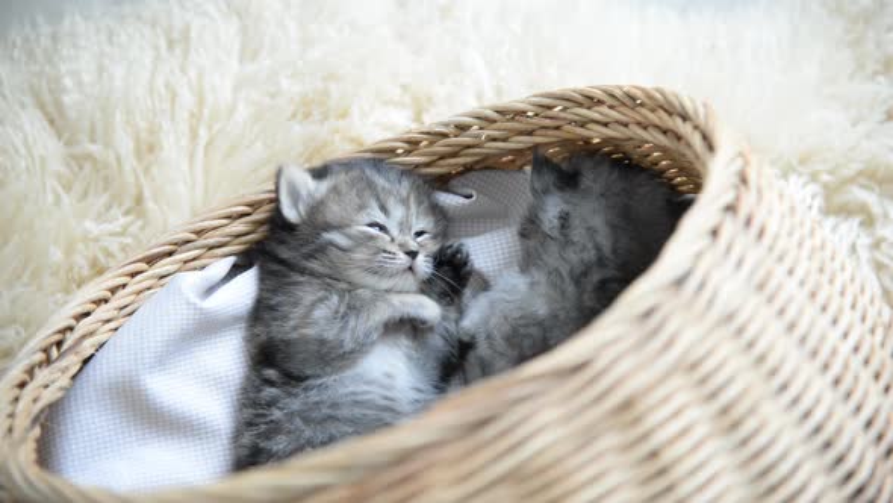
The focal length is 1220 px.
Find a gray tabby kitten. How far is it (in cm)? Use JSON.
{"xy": [347, 309], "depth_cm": 50.3}
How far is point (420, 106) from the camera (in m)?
0.647
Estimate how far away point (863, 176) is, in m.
0.598
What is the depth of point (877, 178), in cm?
59.7
